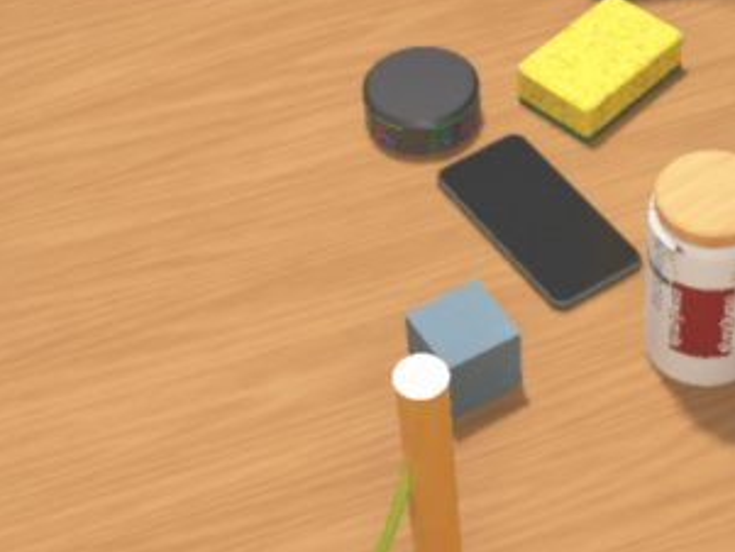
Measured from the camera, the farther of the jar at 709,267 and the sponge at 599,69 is the sponge.
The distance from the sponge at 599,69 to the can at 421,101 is 0.4 feet.
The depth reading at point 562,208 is 4.5 feet.
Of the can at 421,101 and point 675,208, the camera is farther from the can at 421,101.
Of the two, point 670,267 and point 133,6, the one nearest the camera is point 670,267.
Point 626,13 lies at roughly 4.8 feet from the camera.
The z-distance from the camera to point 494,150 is 4.7 feet.
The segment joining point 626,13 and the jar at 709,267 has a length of 1.1 feet.
